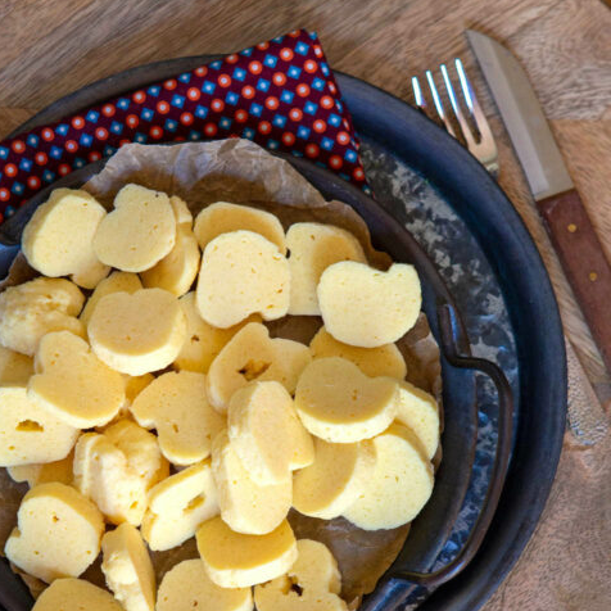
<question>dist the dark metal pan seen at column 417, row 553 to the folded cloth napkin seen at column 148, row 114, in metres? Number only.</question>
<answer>0.245</answer>
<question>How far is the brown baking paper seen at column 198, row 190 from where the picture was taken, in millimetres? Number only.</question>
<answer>698</answer>
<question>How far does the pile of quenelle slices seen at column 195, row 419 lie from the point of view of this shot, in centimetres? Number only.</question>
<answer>67.8</answer>
